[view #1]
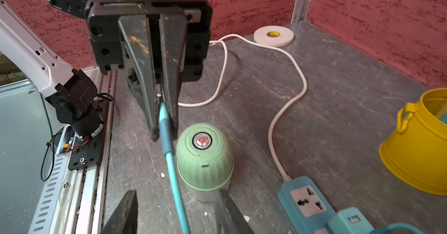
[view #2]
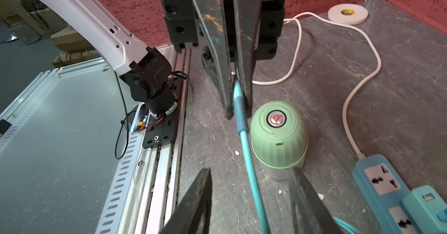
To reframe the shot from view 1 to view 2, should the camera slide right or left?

Left.

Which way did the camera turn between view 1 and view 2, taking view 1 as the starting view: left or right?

Left.

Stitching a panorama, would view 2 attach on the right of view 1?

No.

